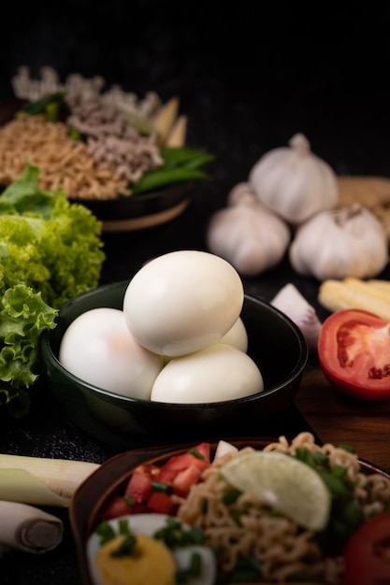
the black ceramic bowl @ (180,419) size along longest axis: 0.113 m
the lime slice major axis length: 0.044 m
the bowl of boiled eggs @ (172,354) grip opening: 0.120 m
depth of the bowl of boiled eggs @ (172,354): 0.523 m
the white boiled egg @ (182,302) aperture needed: 0.046 m
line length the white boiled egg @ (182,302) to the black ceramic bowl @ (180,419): 0.053 m
